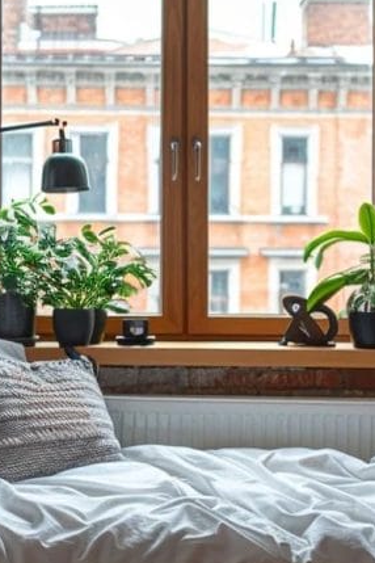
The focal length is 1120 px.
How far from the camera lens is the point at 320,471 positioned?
3293 millimetres

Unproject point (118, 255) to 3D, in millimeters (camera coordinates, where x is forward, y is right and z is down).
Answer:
(3810, -233, -88)

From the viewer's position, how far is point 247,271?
4164mm

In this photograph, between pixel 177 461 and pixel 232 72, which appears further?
pixel 232 72

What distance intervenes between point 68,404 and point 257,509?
2.56ft

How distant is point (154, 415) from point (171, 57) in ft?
4.33

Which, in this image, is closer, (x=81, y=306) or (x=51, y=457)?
(x=51, y=457)

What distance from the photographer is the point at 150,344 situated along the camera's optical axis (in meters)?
3.87

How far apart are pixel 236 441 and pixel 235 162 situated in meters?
1.05

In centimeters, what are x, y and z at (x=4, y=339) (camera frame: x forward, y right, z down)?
(377, -62, 19)

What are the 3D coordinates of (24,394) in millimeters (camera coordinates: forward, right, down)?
(3234, -473, 327)

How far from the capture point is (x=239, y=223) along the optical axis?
4.17m

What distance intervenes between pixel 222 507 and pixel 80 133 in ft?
6.20

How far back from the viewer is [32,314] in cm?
381

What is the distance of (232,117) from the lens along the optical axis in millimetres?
4184

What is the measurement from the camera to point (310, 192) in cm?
419

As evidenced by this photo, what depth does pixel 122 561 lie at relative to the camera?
2516mm

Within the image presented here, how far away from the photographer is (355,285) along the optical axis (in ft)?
13.1

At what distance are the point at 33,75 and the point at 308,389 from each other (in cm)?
153

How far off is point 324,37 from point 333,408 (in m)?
1.40
